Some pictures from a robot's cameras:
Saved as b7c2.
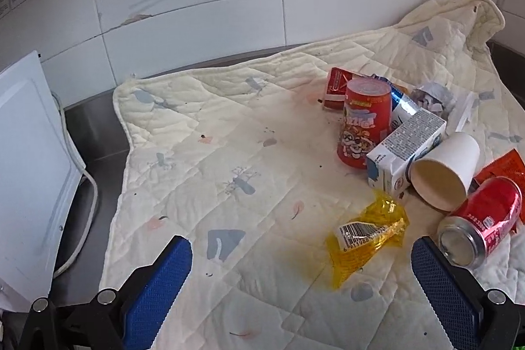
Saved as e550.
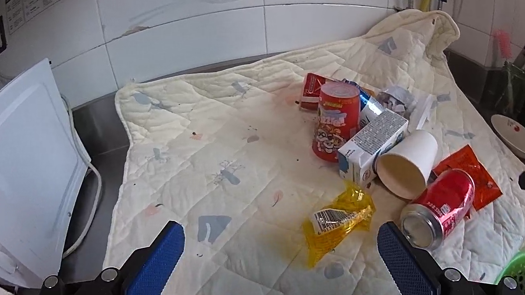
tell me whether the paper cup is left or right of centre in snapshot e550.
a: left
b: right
b
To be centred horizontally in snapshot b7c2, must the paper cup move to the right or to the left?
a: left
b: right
a
